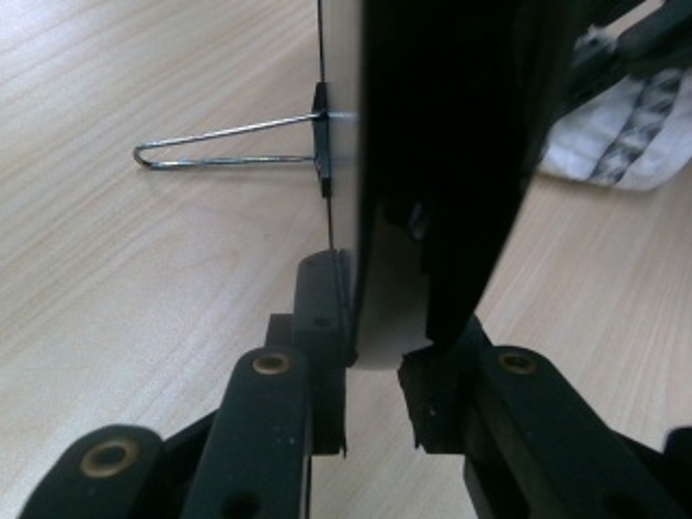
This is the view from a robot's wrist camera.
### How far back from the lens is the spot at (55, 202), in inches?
roughly 6.4 in

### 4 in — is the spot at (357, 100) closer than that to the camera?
yes

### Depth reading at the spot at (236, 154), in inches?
roughly 7.4 in

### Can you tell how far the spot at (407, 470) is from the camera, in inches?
roughly 6.0 in

